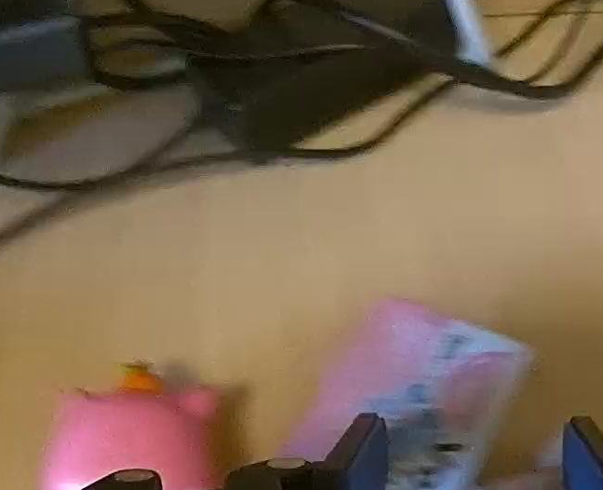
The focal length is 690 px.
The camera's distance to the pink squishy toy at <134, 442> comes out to 0.166 m.
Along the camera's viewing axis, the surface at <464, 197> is 0.242 m out.
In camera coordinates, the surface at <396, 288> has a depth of 0.220 m.
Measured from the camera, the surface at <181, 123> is 0.287 m away.
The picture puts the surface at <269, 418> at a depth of 0.196 m.
